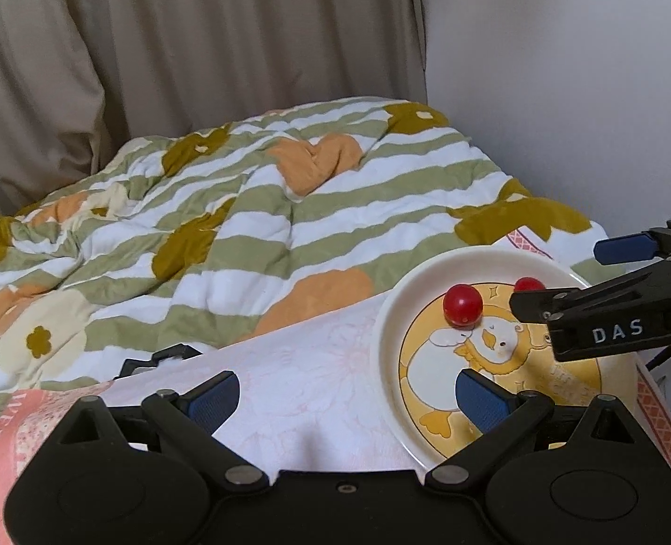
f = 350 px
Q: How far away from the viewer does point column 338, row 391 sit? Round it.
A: Looking through the camera, point column 338, row 391 is about 9 in away.
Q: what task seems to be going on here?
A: moving small red fruits on or off a plate
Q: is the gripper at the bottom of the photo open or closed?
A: it's open, with a wide gap between its jaws.
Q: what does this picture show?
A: a black gripper with blue pads in front of a cream plate with a cartoon duck and small red round fruits on it, with another gripper arm at the right and a striped flowered quilt behind.
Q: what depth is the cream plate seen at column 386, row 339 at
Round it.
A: From the lens, the cream plate seen at column 386, row 339 is about 9 in away.
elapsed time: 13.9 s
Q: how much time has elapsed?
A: 13.9 s
